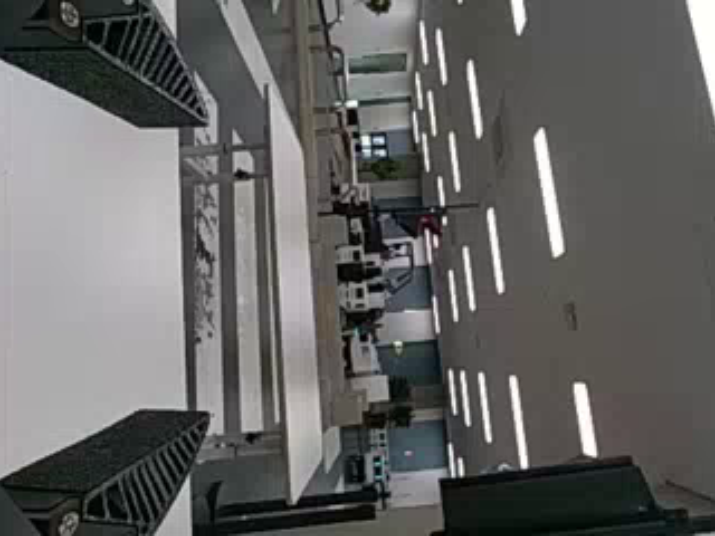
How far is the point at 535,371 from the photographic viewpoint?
5575 millimetres

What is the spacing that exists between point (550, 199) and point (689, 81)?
2.12 meters

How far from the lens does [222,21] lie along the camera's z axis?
370.4 centimetres

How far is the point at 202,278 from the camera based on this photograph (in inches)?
111.58

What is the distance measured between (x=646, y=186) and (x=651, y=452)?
1749 millimetres

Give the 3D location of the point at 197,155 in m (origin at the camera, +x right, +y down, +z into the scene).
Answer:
(-0.534, -0.380, 1.664)

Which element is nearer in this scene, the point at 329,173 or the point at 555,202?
the point at 555,202

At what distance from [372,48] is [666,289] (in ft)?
27.03

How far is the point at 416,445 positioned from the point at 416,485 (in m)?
0.83

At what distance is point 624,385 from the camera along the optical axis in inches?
133.34

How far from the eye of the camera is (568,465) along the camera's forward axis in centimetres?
171.0

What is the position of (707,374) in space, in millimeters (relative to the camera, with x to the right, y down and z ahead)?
(1867, 568, 2464)

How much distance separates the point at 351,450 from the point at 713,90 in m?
9.77

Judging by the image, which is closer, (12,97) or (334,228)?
(12,97)

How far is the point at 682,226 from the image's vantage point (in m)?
2.57

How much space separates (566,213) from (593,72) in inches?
48.32

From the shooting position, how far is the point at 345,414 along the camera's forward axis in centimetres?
675.3

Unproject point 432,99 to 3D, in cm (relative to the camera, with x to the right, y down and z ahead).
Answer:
(140.2, -314.4, 894.4)

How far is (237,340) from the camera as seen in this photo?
337.6cm

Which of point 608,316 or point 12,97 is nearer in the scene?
point 12,97

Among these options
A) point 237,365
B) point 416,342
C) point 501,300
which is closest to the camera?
point 237,365

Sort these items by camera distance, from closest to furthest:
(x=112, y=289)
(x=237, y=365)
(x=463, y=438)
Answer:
(x=112, y=289)
(x=237, y=365)
(x=463, y=438)

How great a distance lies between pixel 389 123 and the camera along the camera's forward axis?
9308 millimetres
